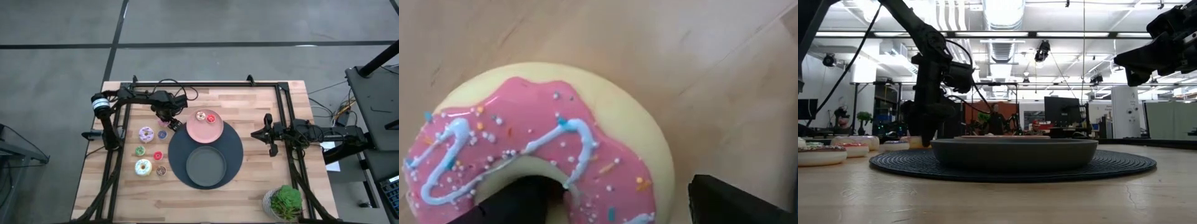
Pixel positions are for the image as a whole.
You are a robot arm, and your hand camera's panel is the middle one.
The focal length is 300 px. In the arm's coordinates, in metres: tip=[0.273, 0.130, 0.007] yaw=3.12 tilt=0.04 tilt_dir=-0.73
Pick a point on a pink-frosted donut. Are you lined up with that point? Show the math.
Pink-frosted donut: pixel (564, 162)
Where the gripper would land: (620, 183)
Error right in the image ≈ -0.016 m
Error up in the image ≈ 0.022 m
Image right, in the arm's axes = (cos(yaw), sin(yaw)) = (cos(3.12), sin(3.12)) = (-1.000, 0.022)
Image up, in the arm's axes = (-sin(yaw), cos(yaw)) = (-0.022, -1.000)
Move = error right × image right + error up × image up = -0.016 × (-1.000, 0.022) + 0.022 × (-0.022, -1.000) = (0.016, -0.022) m
New position = tip + move = (0.273, 0.130) + (0.016, -0.022) = (0.289, 0.108) m
Distance to move = √(0.016² + (-0.022)²) = 0.027 m
Lined up (within 0.02 m)? 0.027 ≥ 0.02, so no
